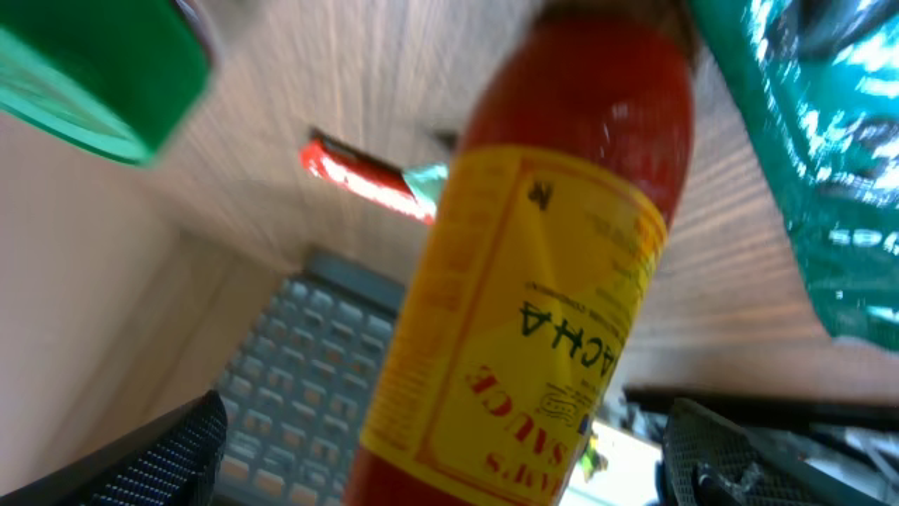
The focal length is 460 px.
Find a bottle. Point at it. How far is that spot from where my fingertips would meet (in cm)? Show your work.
Where the fingertips would meet: pixel (444, 419), depth ≈ 9.5 cm
Bottle: pixel (559, 197), depth ≈ 9.5 cm
Forward = object depth − fingertip depth = 9.5 − 9.5 = 0.0 cm
Right of the fingertips ≈ 2.4 cm
Down from the fingertips ≈ -4.6 cm
Distance = √(forward² + right² + down²) = √(0.0² + 2.4² + (-4.6)²) = 5.2 cm
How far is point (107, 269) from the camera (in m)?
0.715
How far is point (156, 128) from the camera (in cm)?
8.9
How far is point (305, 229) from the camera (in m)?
0.463
